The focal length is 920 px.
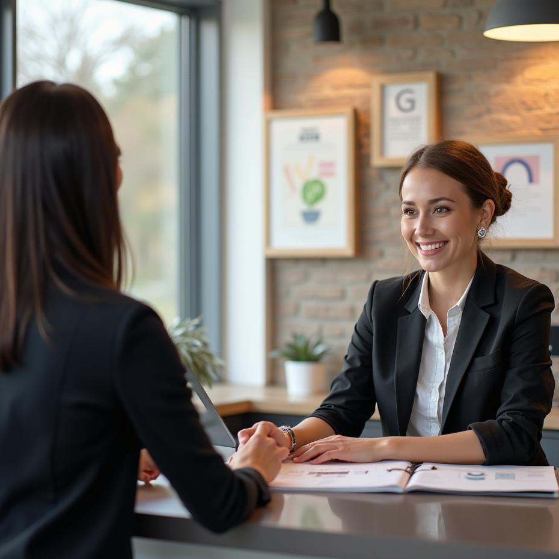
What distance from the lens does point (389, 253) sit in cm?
436

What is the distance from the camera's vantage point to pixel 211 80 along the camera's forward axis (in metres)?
4.68

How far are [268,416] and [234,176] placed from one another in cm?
129

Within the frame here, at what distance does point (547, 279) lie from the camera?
4.04m

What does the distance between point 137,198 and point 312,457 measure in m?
2.77

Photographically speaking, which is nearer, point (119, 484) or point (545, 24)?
point (119, 484)

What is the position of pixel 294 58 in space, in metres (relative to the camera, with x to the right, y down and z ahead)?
(0.08, -1.10, 4.57)

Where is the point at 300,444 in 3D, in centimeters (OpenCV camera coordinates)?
(5, 38, 211)

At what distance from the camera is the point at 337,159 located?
441 cm

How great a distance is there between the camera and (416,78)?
13.8 ft

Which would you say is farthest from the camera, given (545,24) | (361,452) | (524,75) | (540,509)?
(524,75)

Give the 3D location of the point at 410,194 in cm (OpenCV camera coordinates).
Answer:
(34, -22, 237)

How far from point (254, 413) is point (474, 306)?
205cm

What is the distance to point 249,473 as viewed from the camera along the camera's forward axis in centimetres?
149

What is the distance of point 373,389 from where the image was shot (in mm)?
2432

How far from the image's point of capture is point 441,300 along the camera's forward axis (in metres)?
2.43

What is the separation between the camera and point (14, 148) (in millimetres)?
1271

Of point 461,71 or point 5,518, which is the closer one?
point 5,518

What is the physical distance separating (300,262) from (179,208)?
0.69 m

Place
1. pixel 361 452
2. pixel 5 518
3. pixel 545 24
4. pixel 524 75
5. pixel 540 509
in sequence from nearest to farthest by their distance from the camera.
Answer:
pixel 5 518 → pixel 540 509 → pixel 361 452 → pixel 545 24 → pixel 524 75

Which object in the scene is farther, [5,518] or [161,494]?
[161,494]

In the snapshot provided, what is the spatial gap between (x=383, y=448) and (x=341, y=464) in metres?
0.10

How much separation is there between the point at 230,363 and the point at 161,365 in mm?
3483
